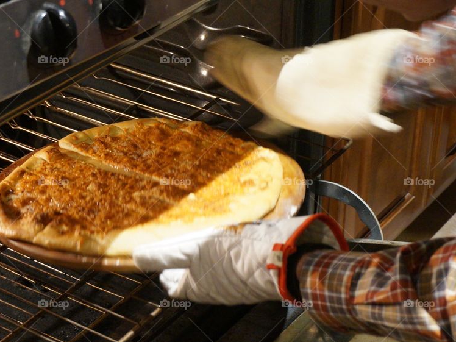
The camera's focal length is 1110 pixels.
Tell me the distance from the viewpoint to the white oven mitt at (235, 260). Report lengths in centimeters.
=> Around 116.3 cm.
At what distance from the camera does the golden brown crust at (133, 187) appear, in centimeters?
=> The depth is 138.0 cm.
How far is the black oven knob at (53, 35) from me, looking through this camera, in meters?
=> It's about 1.044 m away.
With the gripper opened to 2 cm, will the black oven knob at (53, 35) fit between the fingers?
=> Nope
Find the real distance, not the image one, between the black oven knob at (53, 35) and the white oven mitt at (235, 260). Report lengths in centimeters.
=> Estimated: 30.6 cm.
